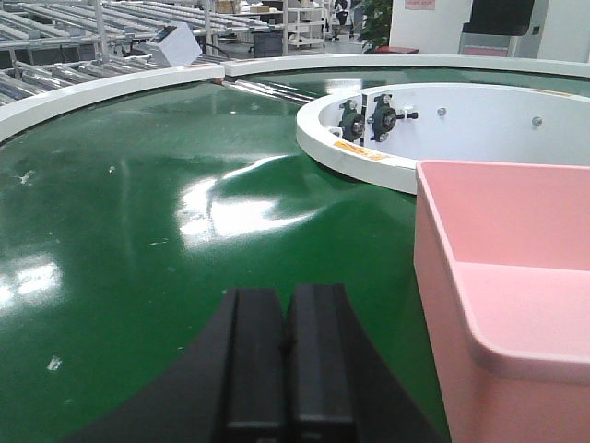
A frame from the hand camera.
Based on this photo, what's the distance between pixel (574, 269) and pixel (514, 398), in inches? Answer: approx 10.5 in
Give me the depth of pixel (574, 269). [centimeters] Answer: 41.4 cm.
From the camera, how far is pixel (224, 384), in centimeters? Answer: That's 8.2 cm.
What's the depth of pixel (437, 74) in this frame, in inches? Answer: Its depth is about 56.9 in.
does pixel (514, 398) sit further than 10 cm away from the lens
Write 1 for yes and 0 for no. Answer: 1
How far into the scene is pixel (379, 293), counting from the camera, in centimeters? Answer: About 39.3 cm from the camera.
